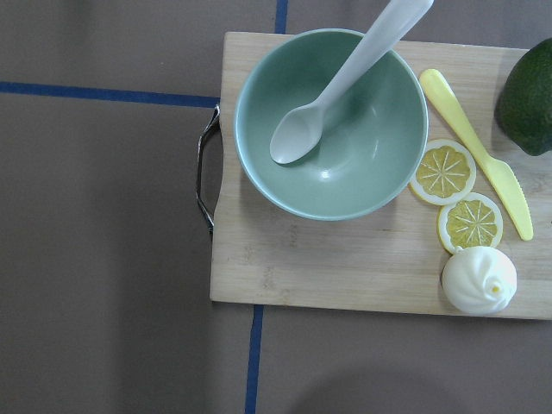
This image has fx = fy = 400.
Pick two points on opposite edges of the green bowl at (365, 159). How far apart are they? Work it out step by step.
Real span ≈ 13.5 cm
Opposite edges: (246, 79), (414, 172)
Span in the image = sqrt((414 - 246)^2 + (172 - 79)^2) = 192 px
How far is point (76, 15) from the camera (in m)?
0.361
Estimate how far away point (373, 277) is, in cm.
35.7
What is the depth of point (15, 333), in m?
0.364
